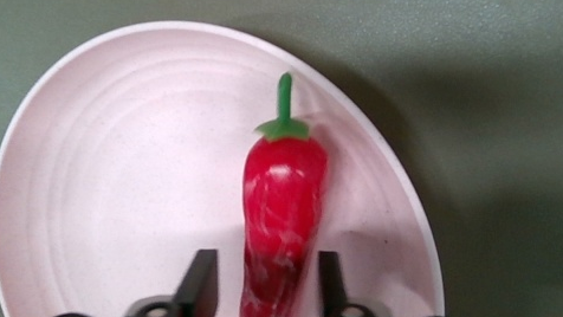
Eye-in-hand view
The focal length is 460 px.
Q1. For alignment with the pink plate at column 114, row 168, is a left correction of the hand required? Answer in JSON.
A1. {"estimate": true}

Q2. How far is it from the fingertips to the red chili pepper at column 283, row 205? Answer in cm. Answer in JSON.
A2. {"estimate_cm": 3.1}

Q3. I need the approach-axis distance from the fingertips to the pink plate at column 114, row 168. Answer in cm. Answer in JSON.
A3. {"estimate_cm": 4.2}

